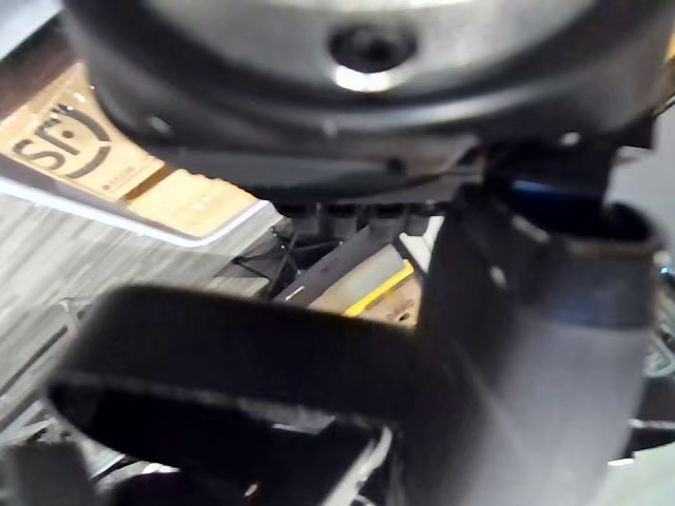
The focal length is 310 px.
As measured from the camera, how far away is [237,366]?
7.8 cm

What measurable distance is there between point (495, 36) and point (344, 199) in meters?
0.038

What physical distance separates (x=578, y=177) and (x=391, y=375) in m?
0.057

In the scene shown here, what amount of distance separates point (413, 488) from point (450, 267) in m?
0.053

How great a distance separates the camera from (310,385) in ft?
0.251

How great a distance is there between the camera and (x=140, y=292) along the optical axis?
8.7 centimetres

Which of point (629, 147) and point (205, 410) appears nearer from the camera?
point (629, 147)

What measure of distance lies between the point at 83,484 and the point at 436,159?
0.369ft

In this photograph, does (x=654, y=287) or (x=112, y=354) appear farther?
(x=112, y=354)

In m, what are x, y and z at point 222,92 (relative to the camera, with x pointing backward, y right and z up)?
(-0.044, -0.018, 0.025)

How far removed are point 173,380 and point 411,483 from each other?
0.061 meters

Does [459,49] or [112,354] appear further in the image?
[112,354]

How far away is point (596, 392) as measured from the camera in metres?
0.044

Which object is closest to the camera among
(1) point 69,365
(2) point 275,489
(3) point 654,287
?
(3) point 654,287

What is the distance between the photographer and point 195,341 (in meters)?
0.081

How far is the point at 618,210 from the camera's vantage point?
0.168 feet

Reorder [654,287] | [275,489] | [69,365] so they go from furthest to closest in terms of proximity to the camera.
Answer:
[275,489]
[69,365]
[654,287]

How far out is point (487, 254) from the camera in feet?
0.159

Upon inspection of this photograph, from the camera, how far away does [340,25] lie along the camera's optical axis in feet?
0.130

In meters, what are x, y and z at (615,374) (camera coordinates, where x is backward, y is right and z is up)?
(-0.042, 0.036, -0.014)

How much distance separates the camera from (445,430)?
61mm

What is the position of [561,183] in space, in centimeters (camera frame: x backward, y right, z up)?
(-4.9, 3.3, 1.3)

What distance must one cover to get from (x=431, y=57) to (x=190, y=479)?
0.444 ft
